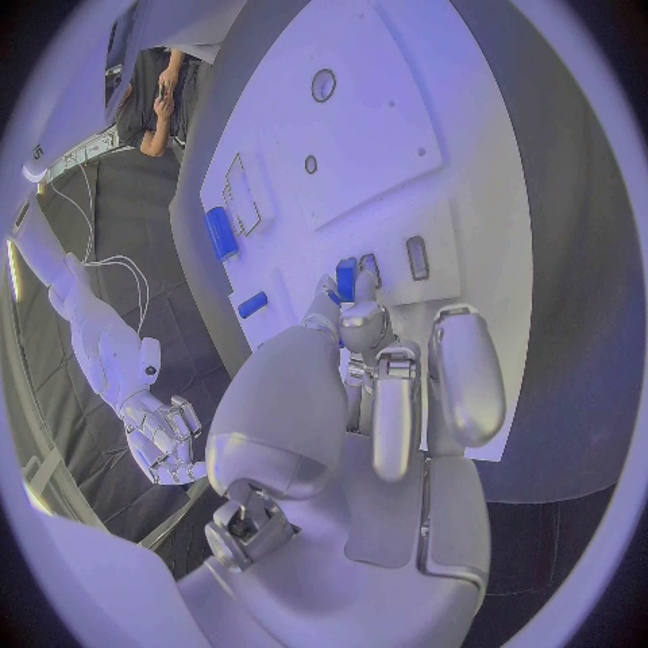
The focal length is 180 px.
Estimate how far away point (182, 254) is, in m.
0.468
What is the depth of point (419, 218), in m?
0.100
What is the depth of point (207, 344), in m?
0.996
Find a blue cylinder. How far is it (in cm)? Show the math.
Location: (219, 228)
Opposite edges: (213, 208), (229, 257)
Apparent size = sqrt((229 - 213)^2 + (257 - 208)^2) = 52 px
True size: about 6.5 cm
Distance from the camera = focal length * true size / apparent size = 180 * 6.5 / 52 = 22.5 cm
